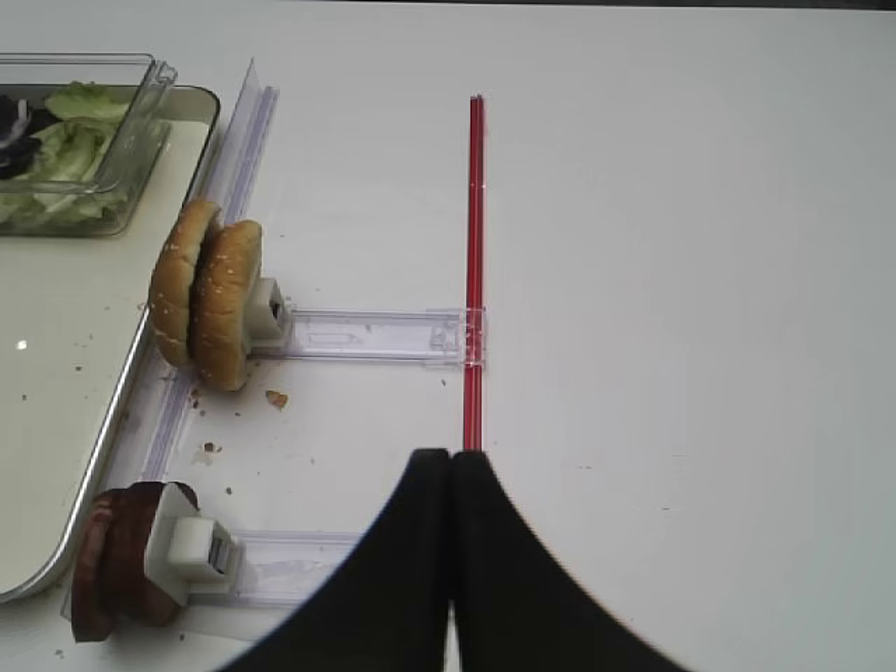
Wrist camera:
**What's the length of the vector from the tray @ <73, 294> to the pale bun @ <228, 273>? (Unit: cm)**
It comes to 14.2 cm.

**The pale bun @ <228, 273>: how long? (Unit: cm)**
About 8.2 cm.

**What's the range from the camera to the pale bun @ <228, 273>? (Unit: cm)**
Approximately 32.9 cm.

